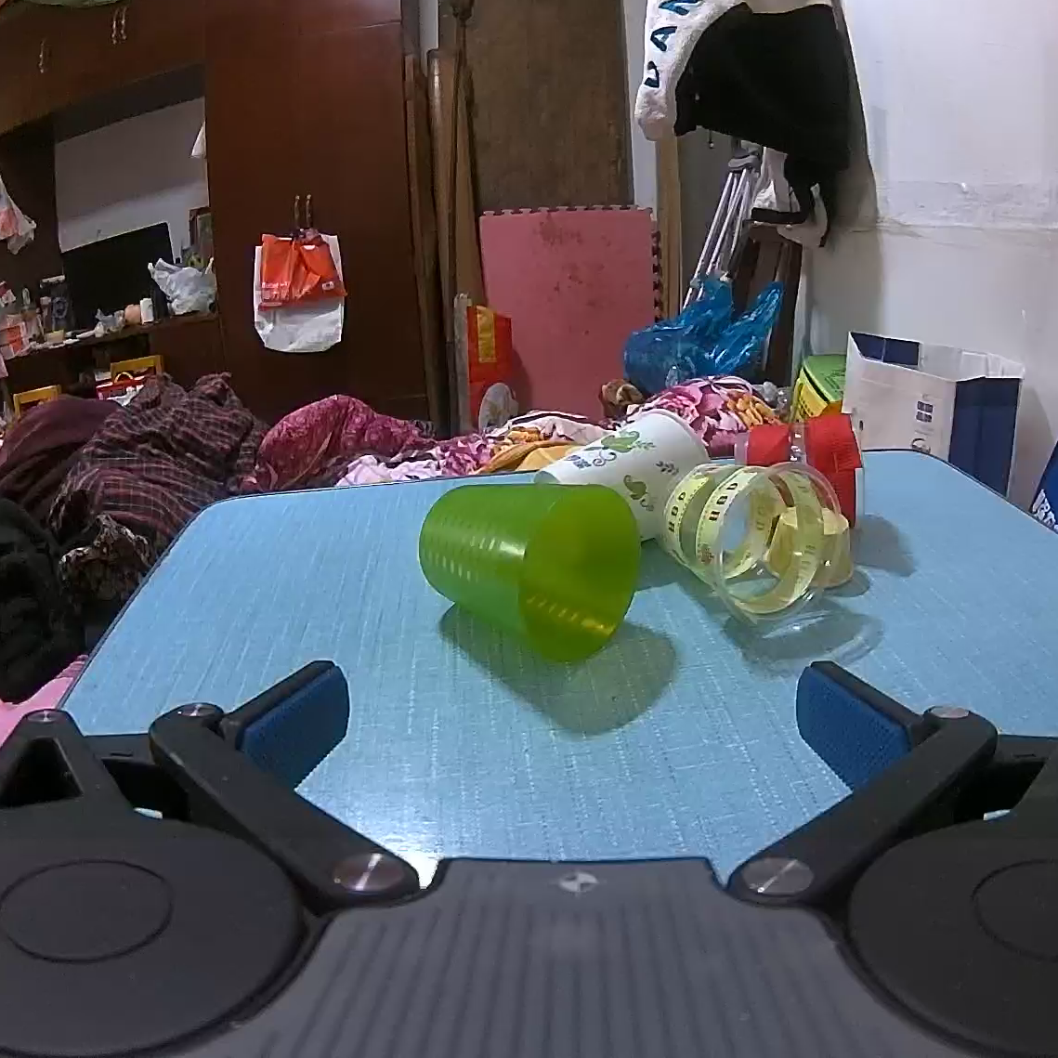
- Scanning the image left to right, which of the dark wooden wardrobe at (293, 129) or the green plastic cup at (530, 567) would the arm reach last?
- the green plastic cup
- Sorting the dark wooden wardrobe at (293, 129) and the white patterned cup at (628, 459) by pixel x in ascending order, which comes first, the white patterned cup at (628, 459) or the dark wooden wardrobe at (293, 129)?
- the dark wooden wardrobe
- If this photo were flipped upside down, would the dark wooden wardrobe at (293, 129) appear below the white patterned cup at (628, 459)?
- yes
